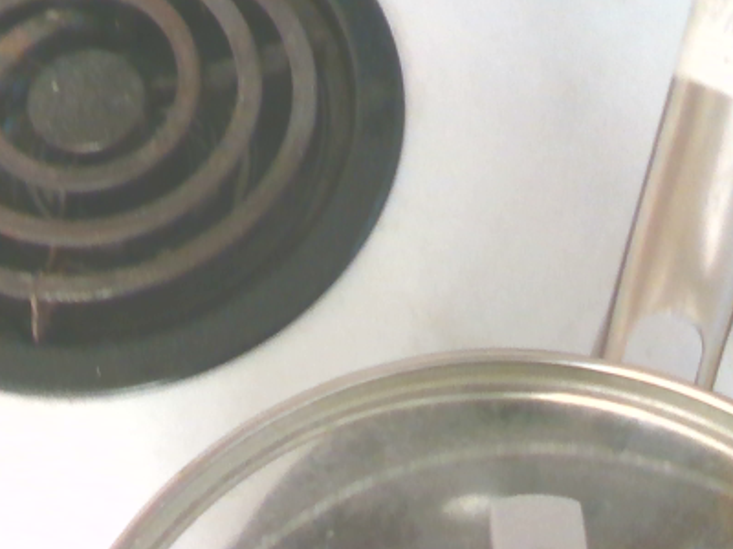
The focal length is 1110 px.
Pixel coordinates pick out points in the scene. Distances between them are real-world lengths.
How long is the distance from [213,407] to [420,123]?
110mm

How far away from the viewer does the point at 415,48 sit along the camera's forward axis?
1.175ft

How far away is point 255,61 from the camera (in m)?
0.345

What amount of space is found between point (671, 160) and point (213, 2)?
0.174 metres

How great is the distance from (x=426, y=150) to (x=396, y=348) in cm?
6.5

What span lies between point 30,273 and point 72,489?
0.209 ft

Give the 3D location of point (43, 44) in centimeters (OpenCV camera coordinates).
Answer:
(-10.2, -7.3, 35.1)

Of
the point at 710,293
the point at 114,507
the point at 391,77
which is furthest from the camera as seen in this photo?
the point at 391,77

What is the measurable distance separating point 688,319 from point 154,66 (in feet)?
0.635

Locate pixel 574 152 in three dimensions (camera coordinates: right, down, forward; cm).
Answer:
(6.3, -3.7, 34.4)

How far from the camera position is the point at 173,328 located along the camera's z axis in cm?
31.8

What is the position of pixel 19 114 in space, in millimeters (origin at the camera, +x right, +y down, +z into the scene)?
(-107, -50, 342)

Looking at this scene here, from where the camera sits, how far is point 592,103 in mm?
350

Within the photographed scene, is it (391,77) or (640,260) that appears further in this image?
(391,77)

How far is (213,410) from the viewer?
0.312 m

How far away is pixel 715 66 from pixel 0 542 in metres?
0.215

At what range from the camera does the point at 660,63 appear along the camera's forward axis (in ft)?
1.166

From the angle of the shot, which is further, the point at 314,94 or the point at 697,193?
the point at 314,94

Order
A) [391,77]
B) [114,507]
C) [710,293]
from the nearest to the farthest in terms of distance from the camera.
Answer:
[710,293] < [114,507] < [391,77]

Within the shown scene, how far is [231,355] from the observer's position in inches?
12.41

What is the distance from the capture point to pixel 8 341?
31.6 centimetres

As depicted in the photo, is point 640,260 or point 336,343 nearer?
point 640,260

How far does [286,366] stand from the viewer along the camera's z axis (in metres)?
0.317
